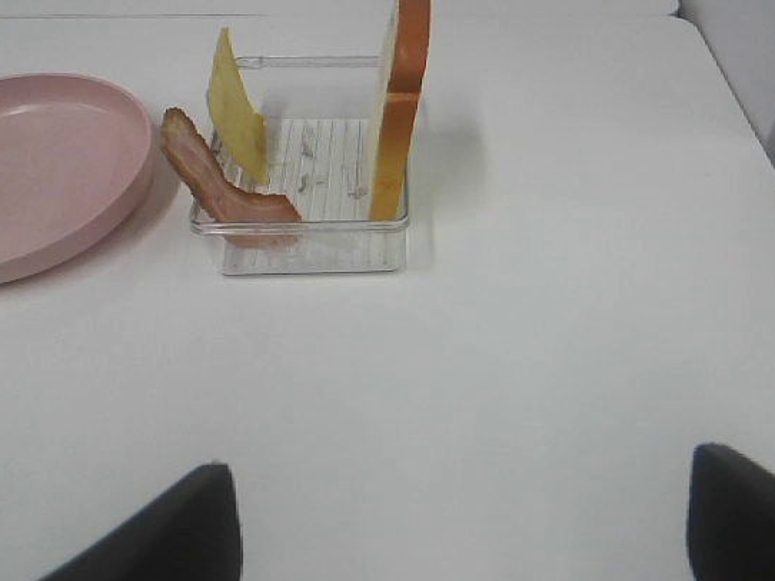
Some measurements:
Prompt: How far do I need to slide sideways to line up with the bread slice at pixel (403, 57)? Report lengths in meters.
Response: left: 0.021 meters

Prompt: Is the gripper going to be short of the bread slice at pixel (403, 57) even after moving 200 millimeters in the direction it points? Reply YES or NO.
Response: YES

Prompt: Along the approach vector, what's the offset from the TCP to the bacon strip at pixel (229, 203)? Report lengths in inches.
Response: approximately 13.6 inches

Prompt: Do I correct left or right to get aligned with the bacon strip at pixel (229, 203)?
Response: left

